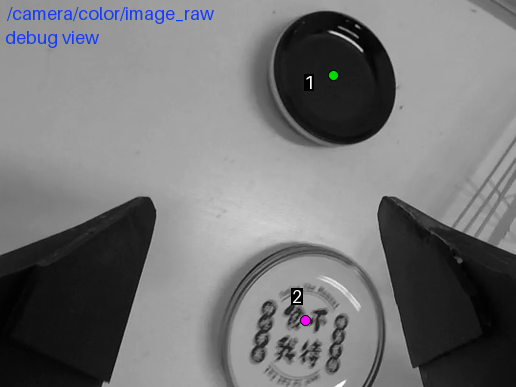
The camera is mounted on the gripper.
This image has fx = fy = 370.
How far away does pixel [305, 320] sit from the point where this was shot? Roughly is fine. 38 cm
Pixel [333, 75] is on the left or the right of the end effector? Right
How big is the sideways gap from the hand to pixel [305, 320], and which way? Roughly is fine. Right by 3 cm
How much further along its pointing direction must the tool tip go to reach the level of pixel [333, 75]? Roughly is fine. 26 cm
